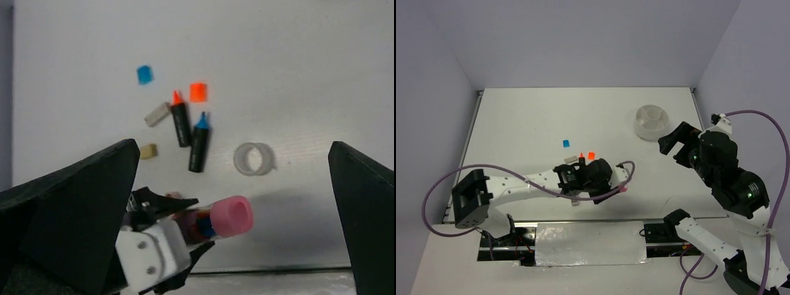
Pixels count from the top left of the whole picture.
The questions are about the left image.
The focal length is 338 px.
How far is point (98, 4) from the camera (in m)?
0.728
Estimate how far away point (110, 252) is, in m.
0.123
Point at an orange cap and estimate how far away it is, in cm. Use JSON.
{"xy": [199, 92], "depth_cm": 56.1}
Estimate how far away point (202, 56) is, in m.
0.573
